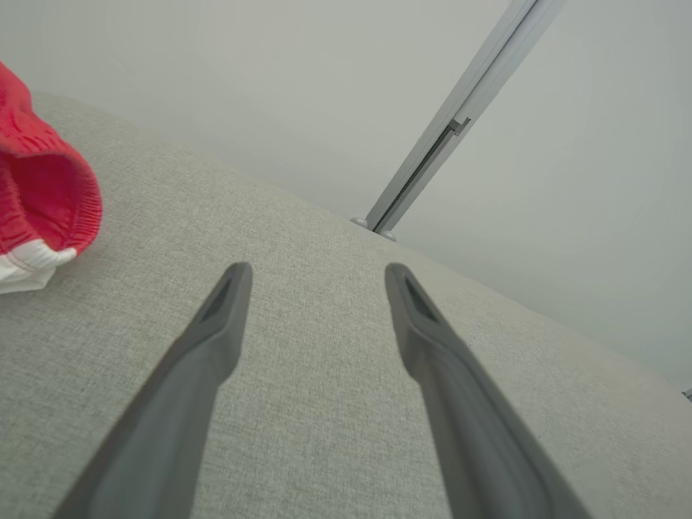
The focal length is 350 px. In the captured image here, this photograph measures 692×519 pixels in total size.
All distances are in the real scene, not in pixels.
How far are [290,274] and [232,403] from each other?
0.118 meters

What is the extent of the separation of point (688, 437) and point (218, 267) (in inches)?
23.16

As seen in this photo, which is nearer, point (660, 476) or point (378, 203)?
point (660, 476)

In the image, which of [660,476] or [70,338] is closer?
[70,338]

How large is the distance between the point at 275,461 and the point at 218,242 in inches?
6.41

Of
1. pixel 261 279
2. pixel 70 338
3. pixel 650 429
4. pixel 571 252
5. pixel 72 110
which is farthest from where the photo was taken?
pixel 571 252

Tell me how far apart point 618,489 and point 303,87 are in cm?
63.5

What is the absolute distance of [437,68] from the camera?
565mm

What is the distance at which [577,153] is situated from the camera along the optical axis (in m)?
0.646

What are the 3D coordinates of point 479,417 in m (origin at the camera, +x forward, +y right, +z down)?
(0.063, 0.023, 0.027)

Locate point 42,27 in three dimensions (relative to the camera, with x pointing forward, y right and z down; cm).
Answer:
(52.9, -50.8, -38.9)

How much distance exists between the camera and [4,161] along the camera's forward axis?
0.137 m

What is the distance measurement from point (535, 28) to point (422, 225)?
1.248ft

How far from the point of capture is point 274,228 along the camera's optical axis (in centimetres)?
32.8

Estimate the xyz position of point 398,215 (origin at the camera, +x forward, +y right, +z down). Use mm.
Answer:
(732, 107, -90)

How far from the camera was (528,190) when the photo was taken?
689 mm

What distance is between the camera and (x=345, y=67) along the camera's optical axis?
0.565m

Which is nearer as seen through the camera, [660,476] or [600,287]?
[660,476]

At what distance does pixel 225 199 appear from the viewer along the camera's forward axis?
1.080ft

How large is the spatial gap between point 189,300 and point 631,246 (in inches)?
34.33

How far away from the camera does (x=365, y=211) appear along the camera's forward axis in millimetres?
719

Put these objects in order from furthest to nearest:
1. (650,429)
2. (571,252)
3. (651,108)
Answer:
(571,252) → (651,108) → (650,429)

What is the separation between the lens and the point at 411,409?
0.242 m
